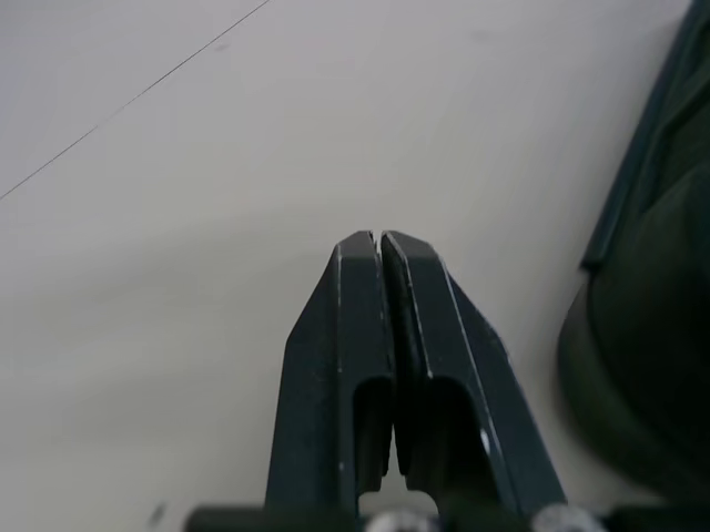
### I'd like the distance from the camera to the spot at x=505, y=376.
~0.060 m

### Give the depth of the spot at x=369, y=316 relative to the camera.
~0.063 m

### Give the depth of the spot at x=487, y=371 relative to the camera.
~0.060 m

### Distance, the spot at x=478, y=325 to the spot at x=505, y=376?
~0.009 m

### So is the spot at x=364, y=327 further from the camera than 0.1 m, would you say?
no

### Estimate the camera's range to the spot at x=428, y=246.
~0.078 m

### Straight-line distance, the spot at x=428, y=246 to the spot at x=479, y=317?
~0.017 m

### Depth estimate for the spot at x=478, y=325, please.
~0.065 m

